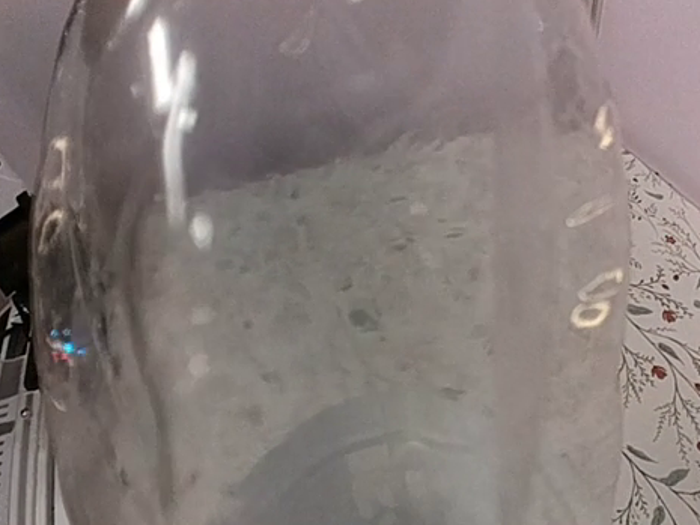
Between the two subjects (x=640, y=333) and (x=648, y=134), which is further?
(x=648, y=134)

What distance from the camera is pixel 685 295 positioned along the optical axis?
448mm

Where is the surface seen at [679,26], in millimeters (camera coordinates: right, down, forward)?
(413, -310, 514)

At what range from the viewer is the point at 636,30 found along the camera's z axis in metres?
0.59

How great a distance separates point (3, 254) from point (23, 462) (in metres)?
0.18

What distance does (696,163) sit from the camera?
55.5 centimetres

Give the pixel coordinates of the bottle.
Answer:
[340,295]

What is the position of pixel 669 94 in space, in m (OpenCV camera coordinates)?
(0.422, -0.232, 0.570)

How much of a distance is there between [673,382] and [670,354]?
0.108 feet

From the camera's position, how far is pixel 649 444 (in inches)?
13.32

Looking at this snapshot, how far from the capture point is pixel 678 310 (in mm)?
434

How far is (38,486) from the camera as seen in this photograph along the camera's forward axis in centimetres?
35.4

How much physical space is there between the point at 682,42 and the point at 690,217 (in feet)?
0.75

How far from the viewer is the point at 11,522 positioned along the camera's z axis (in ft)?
1.08

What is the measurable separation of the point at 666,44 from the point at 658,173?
18.6cm

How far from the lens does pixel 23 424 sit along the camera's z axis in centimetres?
40.1

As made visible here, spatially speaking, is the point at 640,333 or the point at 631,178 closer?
the point at 640,333
